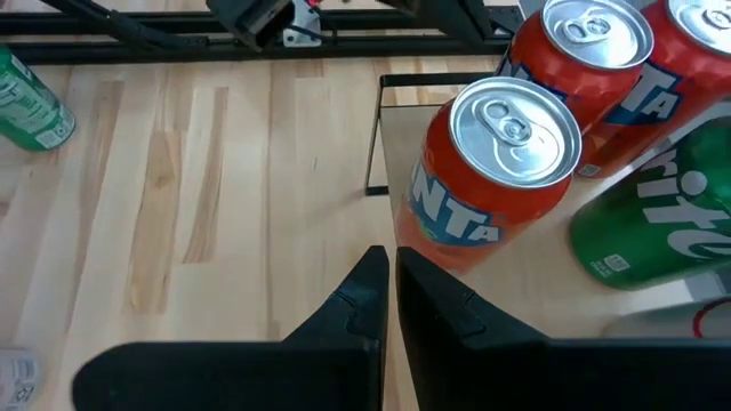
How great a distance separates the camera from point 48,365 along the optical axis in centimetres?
33.5

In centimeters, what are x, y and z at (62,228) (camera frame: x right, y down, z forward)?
(-32.0, 2.8, 39.0)

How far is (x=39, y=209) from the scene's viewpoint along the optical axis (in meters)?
0.40

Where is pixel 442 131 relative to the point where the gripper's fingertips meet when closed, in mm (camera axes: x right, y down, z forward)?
(22, -47, 43)

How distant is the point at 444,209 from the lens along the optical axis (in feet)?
0.54

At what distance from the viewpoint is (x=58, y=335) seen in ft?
1.14

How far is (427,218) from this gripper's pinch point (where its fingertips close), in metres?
0.08

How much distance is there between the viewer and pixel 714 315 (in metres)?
0.16

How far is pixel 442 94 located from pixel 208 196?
0.33 meters

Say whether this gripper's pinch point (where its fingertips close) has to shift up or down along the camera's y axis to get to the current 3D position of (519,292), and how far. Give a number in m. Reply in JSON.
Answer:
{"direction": "down", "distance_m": 0.041}

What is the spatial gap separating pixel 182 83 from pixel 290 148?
6.97 inches

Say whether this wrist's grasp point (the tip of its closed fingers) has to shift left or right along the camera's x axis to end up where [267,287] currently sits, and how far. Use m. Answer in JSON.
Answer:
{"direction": "left", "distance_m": 0.108}

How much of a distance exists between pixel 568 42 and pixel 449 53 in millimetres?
382

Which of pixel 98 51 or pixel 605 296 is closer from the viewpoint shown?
pixel 605 296

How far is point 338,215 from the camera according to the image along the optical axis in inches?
16.43

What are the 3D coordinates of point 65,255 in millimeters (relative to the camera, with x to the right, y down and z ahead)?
(-307, 55, 378)

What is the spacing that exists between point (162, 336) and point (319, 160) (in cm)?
24.5

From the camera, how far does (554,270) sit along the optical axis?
0.25 metres

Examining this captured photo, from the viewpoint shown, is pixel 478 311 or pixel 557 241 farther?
pixel 557 241

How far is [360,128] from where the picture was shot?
1.537 ft

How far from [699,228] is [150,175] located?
18.72 inches

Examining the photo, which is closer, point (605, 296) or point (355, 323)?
point (355, 323)

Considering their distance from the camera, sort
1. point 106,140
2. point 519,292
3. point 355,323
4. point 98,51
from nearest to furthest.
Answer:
point 355,323 < point 519,292 < point 106,140 < point 98,51

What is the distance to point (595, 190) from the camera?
0.915ft

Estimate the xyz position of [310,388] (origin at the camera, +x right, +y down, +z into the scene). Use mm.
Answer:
(-5, 19, 37)

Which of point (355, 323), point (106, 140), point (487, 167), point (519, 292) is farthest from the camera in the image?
point (106, 140)

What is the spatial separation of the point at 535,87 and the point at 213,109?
0.41 metres
